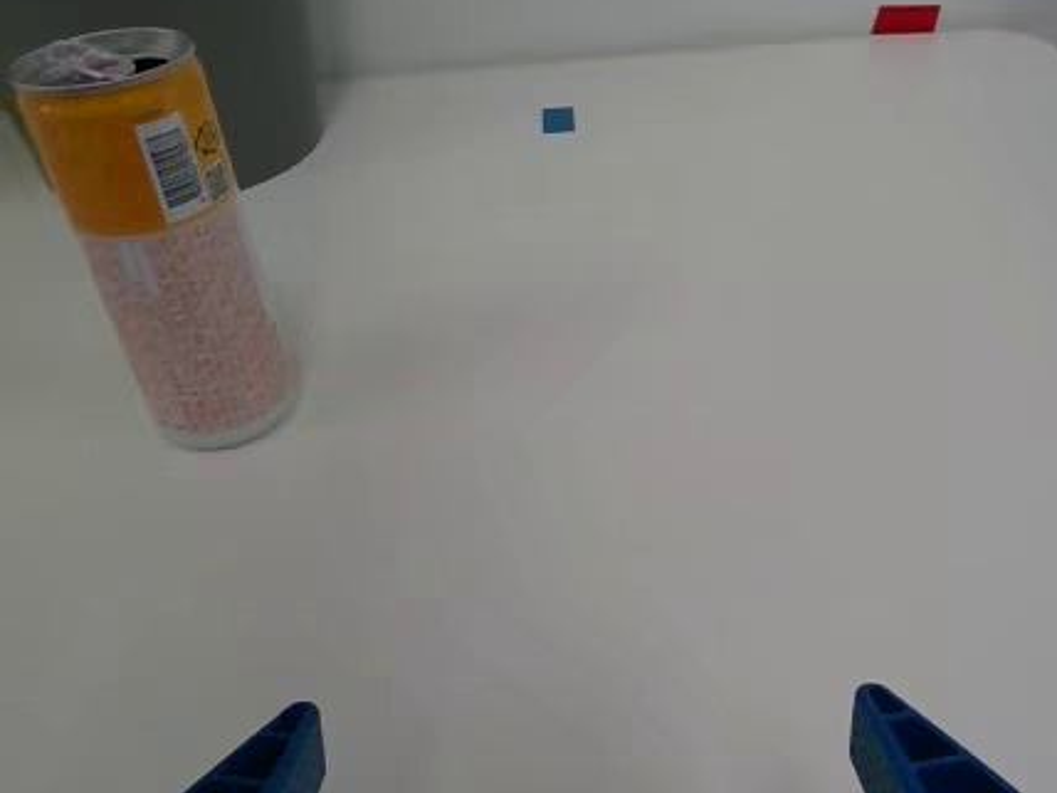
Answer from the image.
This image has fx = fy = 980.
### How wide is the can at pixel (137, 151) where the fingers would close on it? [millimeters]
48mm

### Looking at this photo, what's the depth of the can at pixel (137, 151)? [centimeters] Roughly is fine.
28cm

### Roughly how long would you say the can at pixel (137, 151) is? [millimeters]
139mm

